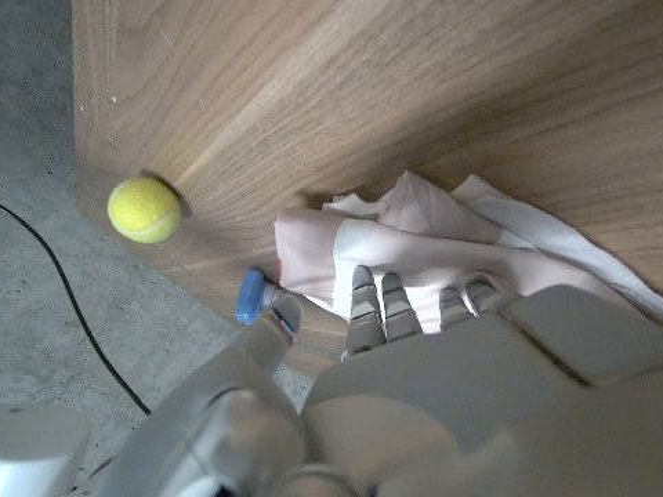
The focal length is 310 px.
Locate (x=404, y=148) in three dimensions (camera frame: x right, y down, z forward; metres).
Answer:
(0.042, -0.052, 0.172)

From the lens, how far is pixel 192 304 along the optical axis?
121.4 centimetres

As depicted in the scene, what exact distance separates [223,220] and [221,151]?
133mm

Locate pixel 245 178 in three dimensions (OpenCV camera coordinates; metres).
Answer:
(-0.077, -0.058, 0.288)

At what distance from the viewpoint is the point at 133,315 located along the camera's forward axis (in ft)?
3.627

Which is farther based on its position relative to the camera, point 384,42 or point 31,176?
point 31,176

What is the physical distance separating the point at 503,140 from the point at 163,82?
0.242 m

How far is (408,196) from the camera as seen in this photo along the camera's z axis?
165 mm

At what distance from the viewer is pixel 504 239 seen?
0.158 metres

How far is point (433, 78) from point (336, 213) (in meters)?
0.093

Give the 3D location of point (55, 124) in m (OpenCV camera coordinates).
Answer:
(-0.852, -0.352, 1.041)

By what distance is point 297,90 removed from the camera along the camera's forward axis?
18.3 cm

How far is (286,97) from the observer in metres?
0.191

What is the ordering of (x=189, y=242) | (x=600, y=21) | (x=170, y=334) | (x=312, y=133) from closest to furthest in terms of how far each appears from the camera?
1. (x=600, y=21)
2. (x=312, y=133)
3. (x=189, y=242)
4. (x=170, y=334)

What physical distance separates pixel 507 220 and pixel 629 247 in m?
0.060

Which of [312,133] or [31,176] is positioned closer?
[312,133]

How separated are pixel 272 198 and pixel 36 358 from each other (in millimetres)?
1071

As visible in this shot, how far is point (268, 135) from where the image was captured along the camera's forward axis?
0.227m

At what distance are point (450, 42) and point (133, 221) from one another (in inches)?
16.00

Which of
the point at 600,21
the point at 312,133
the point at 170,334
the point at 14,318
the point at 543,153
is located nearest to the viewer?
the point at 600,21

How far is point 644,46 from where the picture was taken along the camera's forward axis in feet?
0.310

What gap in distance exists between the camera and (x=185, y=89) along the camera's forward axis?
0.238 meters

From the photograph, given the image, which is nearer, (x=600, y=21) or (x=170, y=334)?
(x=600, y=21)
